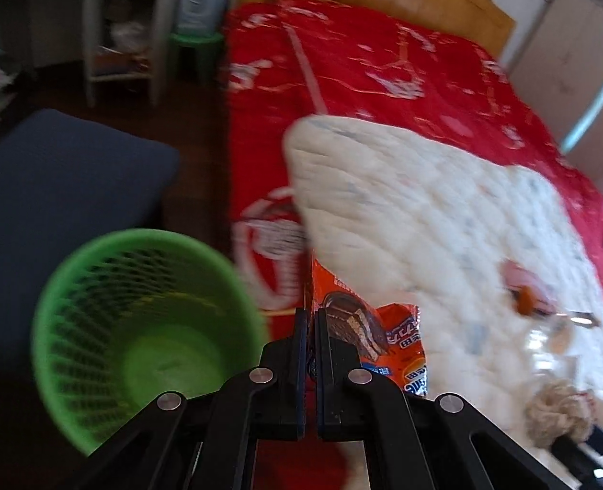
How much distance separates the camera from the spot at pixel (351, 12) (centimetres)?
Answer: 104.1 cm
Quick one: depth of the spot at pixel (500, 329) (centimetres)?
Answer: 27.4 cm
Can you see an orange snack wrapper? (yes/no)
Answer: Yes
